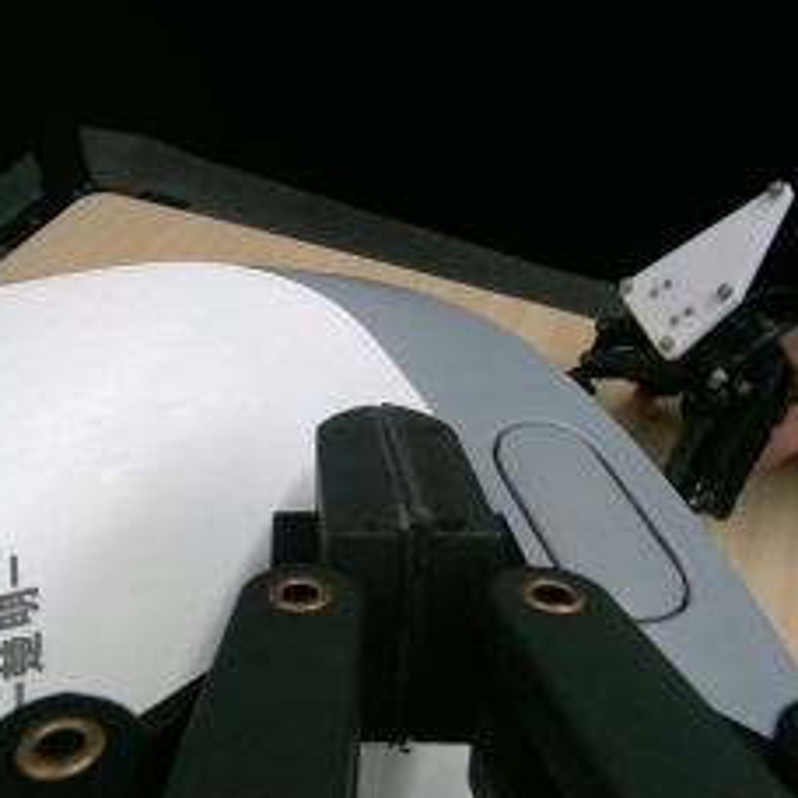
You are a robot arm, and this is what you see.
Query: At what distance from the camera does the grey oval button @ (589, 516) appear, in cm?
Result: 12.1 cm
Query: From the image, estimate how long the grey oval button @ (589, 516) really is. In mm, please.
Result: 38 mm
